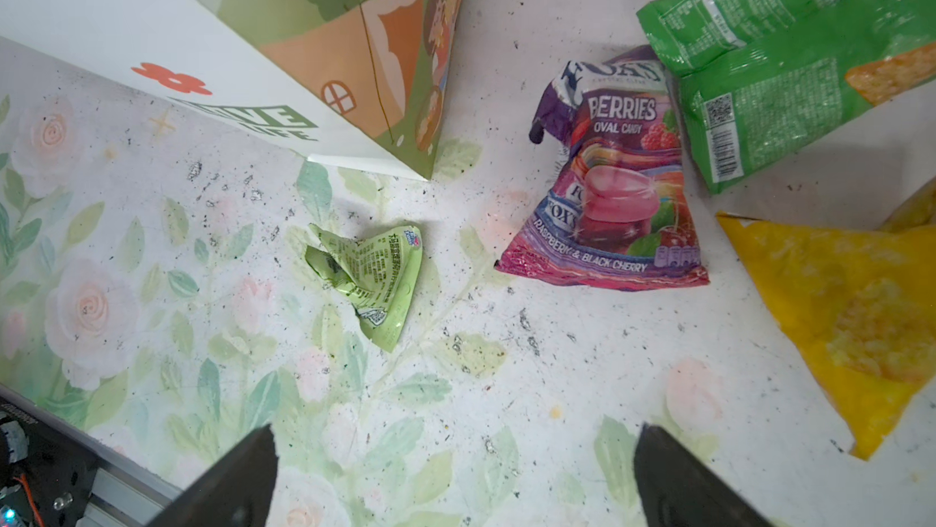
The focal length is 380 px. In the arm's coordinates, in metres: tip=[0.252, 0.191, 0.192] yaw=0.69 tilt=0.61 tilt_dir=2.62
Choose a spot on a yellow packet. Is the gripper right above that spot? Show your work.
Yellow packet: at (875, 306)
Where the gripper would land: (513, 331)
Offset right in the image ~ 0.162 m
Offset up in the image ~ 0.027 m
Image right, in the arm's axes = (cos(yaw), sin(yaw)) = (cos(0.69), sin(0.69)) = (0.771, 0.637)
Image up, in the arm's axes = (-sin(yaw), cos(yaw)) = (-0.637, 0.771)
Move = offset right * image right + offset up * image up = 0.162 * (0.771, 0.637) + 0.027 * (-0.637, 0.771) = (0.108, 0.124) m
New position = tip + move = (0.252, 0.191) + (0.108, 0.124) = (0.360, 0.315) m
Length of the move = sqrt(0.108**2 + 0.124**2) = 0.164 m
Lined up (within 0.02 m)? 0.164 >= 0.02, so no
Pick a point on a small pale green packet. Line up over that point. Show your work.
Small pale green packet: at (371, 277)
Where the gripper would land: (513, 331)
Offset right in the image ~ -0.091 m
Offset up in the image ~ 0.037 m
Image right, in the arm's axes = (cos(yaw), sin(yaw)) = (cos(0.69), sin(0.69)) = (0.771, 0.637)
Image up, in the arm's axes = (-sin(yaw), cos(yaw)) = (-0.637, 0.771)
Move = offset right * image right + offset up * image up = -0.091 * (0.771, 0.637) + 0.037 * (-0.637, 0.771) = (-0.094, -0.029) m
New position = tip + move = (0.252, 0.191) + (-0.094, -0.029) = (0.158, 0.162) m
Length of the move = sqrt((-0.094)**2 + (-0.029)**2) = 0.098 m
Lined up to begin with (within 0.02 m)? 0.098 >= 0.02, so no
